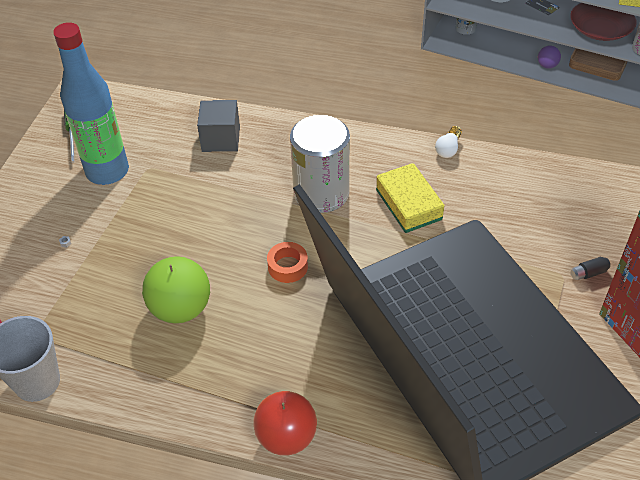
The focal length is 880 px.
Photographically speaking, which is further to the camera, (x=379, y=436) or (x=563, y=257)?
(x=563, y=257)

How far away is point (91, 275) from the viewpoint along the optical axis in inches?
42.56

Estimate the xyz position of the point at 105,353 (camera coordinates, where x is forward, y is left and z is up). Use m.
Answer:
(1.008, 0.247, -0.131)

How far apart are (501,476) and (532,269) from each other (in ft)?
0.936

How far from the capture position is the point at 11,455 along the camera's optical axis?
184.0 centimetres

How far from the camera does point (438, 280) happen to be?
1.051 metres

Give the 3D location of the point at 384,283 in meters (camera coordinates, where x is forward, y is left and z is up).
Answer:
(1.048, -0.077, -0.052)

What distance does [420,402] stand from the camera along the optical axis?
87.1cm

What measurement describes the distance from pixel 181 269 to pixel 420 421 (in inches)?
12.42

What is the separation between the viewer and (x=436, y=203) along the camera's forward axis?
43.71 inches

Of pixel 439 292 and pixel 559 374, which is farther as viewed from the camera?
pixel 439 292

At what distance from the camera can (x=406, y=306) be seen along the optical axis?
3.366 feet

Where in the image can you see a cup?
(24, 351)

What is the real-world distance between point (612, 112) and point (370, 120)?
68.7cm

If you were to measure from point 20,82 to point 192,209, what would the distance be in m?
1.697

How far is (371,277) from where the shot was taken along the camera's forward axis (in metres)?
1.056

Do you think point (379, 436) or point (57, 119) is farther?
point (57, 119)

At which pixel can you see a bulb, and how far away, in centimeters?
[448,143], 118.0 centimeters

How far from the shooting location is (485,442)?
913 mm
